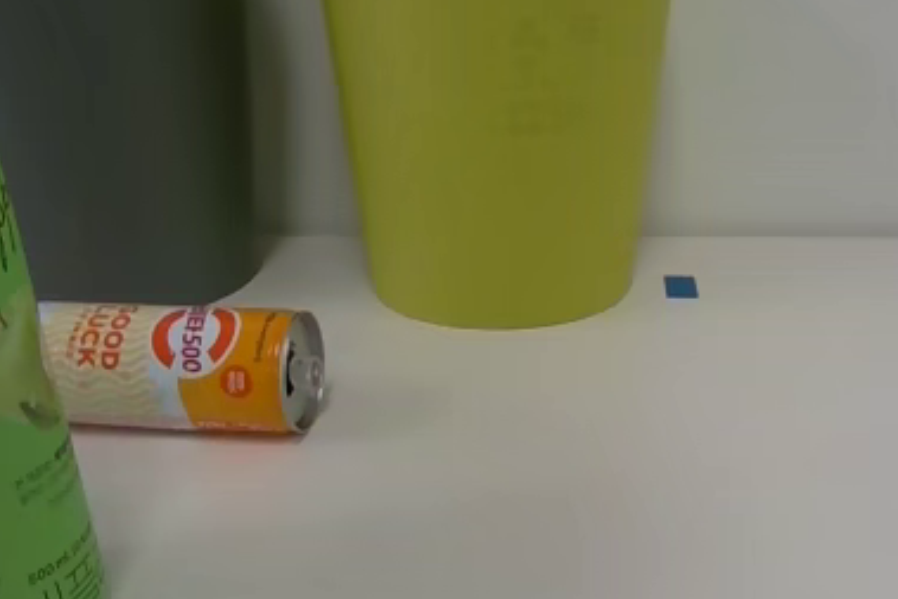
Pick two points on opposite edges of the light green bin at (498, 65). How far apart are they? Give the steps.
Actual span ≈ 16.6 cm
Edge pixels: (340, 85), (657, 85)
Span in the image = 657 - 340 = 317 px
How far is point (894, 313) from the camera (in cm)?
52.9
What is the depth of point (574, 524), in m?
0.34
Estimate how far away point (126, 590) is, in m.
0.31
